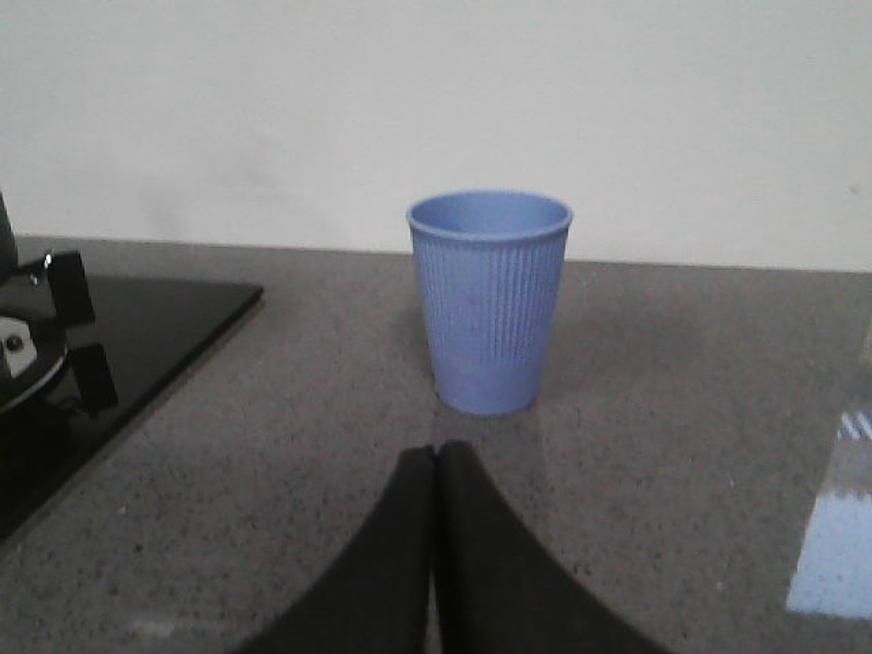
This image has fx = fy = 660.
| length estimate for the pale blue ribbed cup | 11.9 centimetres. |
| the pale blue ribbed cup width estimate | 6.6 centimetres. |
